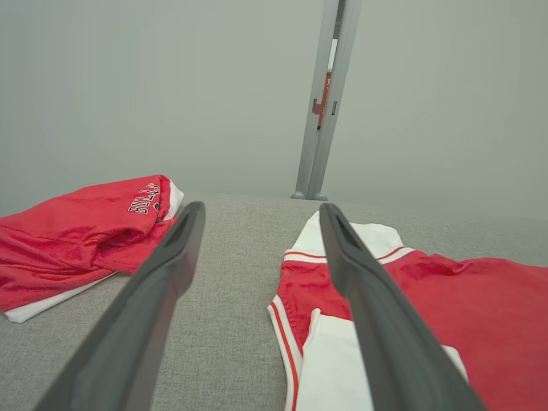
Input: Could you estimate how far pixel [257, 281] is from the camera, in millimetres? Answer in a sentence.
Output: Pixel [257, 281] lies at roughly 292 mm from the camera.
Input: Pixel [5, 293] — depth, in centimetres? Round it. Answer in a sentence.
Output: Pixel [5, 293] sits 22 cm from the camera.
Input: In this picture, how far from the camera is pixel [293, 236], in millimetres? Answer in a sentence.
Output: Relative to the camera, pixel [293, 236] sits at a depth of 372 mm.
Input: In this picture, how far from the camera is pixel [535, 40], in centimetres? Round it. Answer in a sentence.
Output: Seen from the camera, pixel [535, 40] lies at a depth of 68 cm.
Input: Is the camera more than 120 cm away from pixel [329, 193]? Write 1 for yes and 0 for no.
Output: 0
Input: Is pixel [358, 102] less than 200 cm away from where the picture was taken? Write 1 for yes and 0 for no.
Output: 1
